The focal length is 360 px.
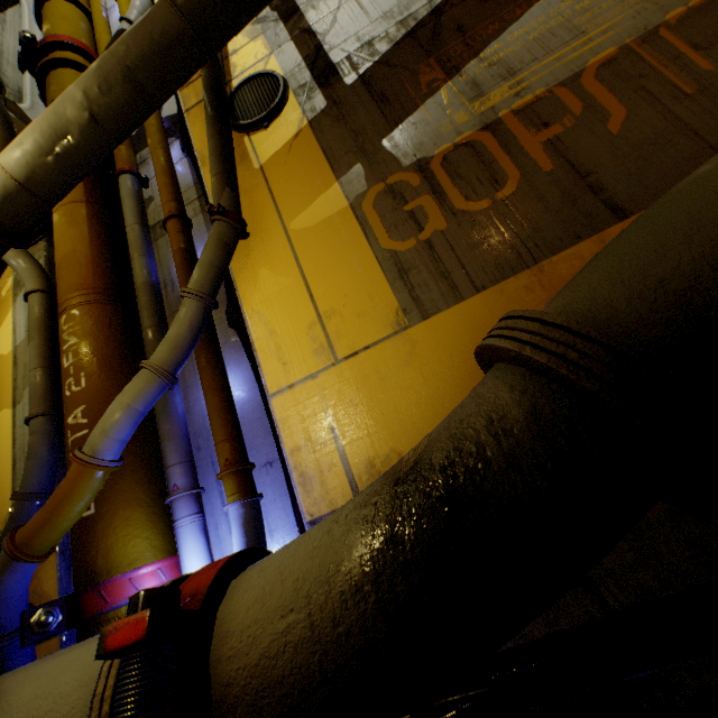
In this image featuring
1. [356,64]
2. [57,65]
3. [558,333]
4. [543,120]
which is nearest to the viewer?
[558,333]

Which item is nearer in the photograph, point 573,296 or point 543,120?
point 573,296

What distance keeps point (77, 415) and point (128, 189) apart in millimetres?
2981

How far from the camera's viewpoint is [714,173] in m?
1.37

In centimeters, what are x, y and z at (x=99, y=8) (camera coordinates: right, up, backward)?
(-459, 620, -634)

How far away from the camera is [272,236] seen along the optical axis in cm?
353

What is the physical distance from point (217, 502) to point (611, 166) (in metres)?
4.35

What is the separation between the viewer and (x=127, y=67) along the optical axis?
9.90ft

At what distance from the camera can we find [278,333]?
10.5ft

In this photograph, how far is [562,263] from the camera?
2605 millimetres

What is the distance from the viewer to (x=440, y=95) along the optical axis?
338 cm

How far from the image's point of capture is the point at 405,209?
10.3 ft

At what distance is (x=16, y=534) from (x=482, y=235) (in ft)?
13.5

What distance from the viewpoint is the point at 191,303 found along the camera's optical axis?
3088 mm

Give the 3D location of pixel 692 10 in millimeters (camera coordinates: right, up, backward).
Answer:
(2640, 2756, -2840)

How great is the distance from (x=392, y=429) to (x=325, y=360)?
2.60 ft

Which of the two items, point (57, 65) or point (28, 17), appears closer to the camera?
point (57, 65)

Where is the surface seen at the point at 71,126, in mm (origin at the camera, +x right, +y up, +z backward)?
(-2456, 1987, -3064)

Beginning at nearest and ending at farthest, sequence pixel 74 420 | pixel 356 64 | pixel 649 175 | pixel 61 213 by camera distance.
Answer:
1. pixel 649 175
2. pixel 74 420
3. pixel 356 64
4. pixel 61 213

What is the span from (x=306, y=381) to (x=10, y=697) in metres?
2.25

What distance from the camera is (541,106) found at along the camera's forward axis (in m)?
3.02

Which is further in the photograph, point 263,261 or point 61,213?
point 61,213

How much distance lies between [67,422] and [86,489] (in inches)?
41.7
